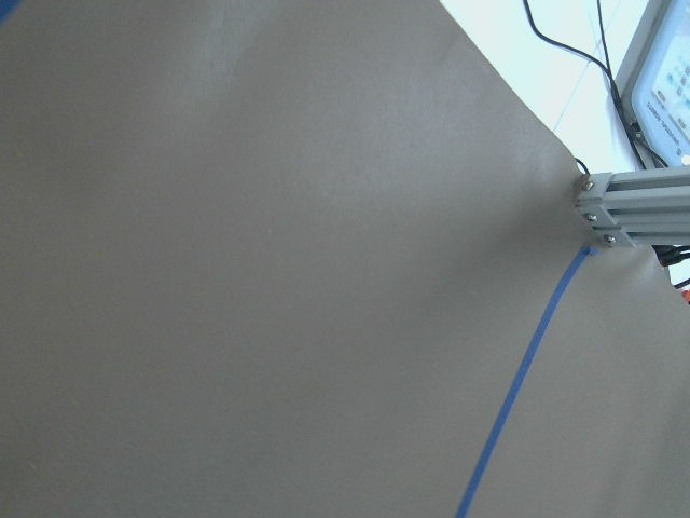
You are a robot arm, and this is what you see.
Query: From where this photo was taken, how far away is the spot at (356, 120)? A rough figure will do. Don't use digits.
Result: Three hundred twenty-two millimetres
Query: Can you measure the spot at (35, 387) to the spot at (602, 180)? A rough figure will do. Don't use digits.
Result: Four hundred fourteen millimetres
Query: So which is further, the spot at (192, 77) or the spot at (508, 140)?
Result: The spot at (508, 140)
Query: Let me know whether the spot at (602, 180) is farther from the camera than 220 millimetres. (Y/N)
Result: Y
